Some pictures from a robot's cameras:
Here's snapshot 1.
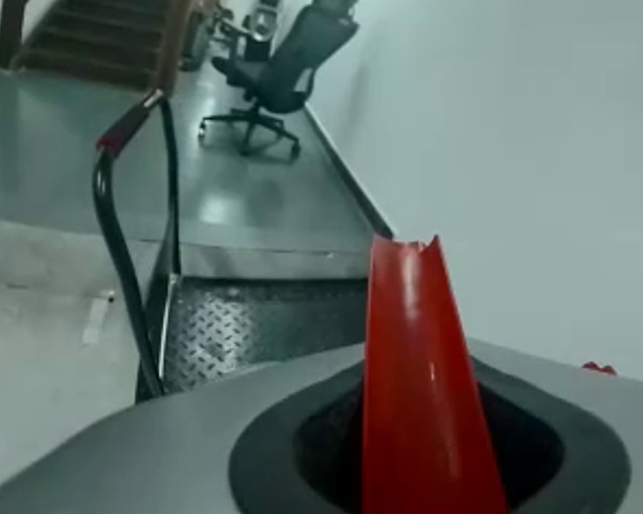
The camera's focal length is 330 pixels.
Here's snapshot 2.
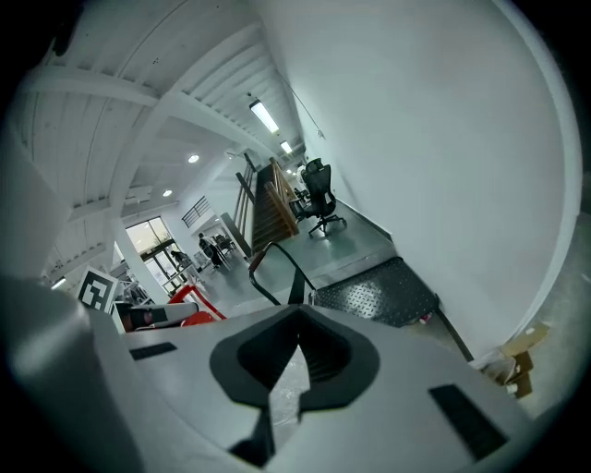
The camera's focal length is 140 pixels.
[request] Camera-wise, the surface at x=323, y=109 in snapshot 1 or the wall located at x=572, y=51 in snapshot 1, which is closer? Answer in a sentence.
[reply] Checking the surface at x=323, y=109 in snapshot 1 against the wall located at x=572, y=51 in snapshot 1, the one with less depth is the wall located at x=572, y=51 in snapshot 1.
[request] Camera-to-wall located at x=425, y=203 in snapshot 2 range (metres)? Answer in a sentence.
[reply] The estimated depth of the wall located at x=425, y=203 in snapshot 2 from the camera is 0.54 m.
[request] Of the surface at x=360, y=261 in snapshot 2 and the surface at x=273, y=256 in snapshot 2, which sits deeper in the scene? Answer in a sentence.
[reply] From the camera's viewpoint, the farther of the surface at x=360, y=261 in snapshot 2 and the surface at x=273, y=256 in snapshot 2 is the surface at x=273, y=256 in snapshot 2.
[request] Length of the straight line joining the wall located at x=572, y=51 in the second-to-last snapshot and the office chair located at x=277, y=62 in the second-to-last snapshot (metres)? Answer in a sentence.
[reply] The distance from the wall located at x=572, y=51 in the second-to-last snapshot to the office chair located at x=277, y=62 in the second-to-last snapshot is 1.61 m.
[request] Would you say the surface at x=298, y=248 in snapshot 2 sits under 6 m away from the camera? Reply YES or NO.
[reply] YES
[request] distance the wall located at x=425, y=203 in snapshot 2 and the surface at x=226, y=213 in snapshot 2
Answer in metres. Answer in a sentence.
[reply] From the wall located at x=425, y=203 in snapshot 2 to the surface at x=226, y=213 in snapshot 2 it is 3.89 m.
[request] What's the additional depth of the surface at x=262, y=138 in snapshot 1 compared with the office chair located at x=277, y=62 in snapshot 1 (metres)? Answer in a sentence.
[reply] The camera's distance to the surface at x=262, y=138 in snapshot 1 is greater than its distance to the office chair located at x=277, y=62 in snapshot 1 by 0.65 m.
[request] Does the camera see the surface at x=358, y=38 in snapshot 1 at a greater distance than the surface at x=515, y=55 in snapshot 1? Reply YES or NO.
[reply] YES
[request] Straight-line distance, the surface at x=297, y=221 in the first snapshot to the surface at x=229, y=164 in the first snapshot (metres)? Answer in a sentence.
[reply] As the crow flies, the surface at x=297, y=221 in the first snapshot to the surface at x=229, y=164 in the first snapshot is 0.65 m.
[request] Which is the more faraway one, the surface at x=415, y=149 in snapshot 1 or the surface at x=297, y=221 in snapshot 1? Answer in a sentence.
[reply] Out of the surface at x=415, y=149 in snapshot 1 and the surface at x=297, y=221 in snapshot 1, the one further from the camera is the surface at x=297, y=221 in snapshot 1.
